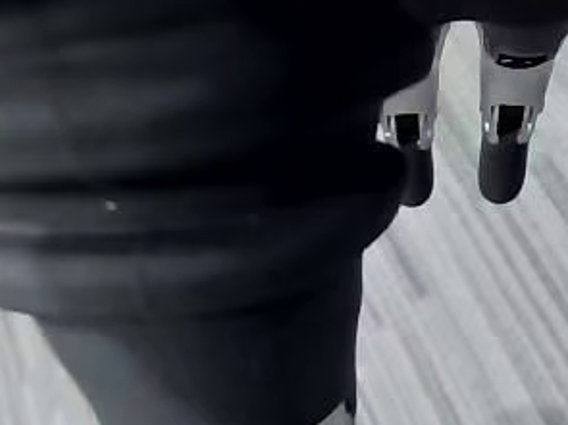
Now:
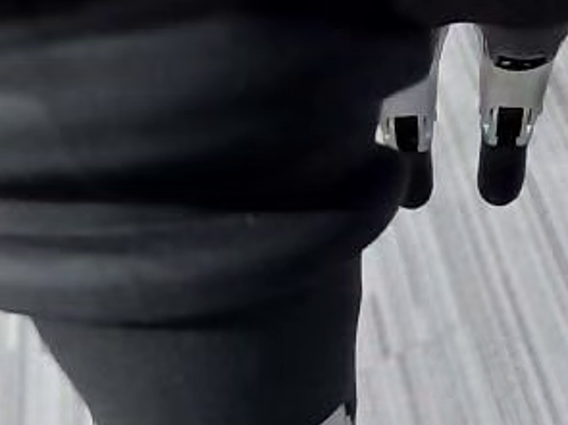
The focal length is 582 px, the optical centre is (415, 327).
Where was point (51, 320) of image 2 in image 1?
on the gripper
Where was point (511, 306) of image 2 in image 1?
hidden
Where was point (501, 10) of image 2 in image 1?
on the gripper
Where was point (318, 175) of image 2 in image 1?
on the gripper
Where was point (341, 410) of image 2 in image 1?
on the gripper
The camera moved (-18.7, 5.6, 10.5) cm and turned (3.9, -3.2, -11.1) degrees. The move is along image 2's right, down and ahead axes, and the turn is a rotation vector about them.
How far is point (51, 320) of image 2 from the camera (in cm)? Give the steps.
In image 1: it moves with the camera, so can't triangulate
Estimated depth ≈ 5.3 cm
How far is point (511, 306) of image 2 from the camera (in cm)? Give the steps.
In image 1: hidden, so can't triangulate
Estimated depth ≈ 69.2 cm
